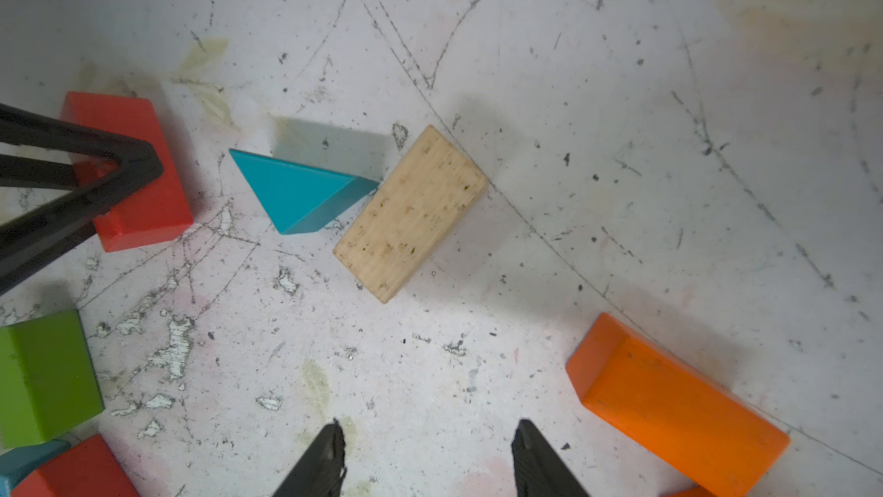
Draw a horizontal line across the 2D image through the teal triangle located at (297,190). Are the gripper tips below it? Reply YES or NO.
YES.

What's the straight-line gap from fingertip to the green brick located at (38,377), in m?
The green brick located at (38,377) is 0.22 metres away.

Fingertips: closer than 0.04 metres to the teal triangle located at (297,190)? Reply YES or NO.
NO

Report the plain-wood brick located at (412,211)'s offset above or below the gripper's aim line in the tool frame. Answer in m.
The TCP, moving up or down in gripper coordinates to center on the plain-wood brick located at (412,211), needs to go 0.04 metres up.

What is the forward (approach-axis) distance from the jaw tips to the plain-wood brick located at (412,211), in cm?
6 centimetres ahead.

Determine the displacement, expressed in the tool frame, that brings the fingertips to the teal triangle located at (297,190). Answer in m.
The fingertips will meet the teal triangle located at (297,190) after a gripper-frame move of 0.05 metres left, 0.05 metres up and 0.07 metres forward.

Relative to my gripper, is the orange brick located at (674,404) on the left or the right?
Right, no doubt.

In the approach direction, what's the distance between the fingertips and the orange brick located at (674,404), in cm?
The orange brick located at (674,404) is 2 centimetres ahead.

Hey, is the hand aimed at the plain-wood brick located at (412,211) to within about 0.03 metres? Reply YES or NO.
NO

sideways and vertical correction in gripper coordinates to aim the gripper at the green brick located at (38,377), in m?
To line the gripper up with the green brick located at (38,377) in its own frame, it should move 0.21 metres left and 0.05 metres down.

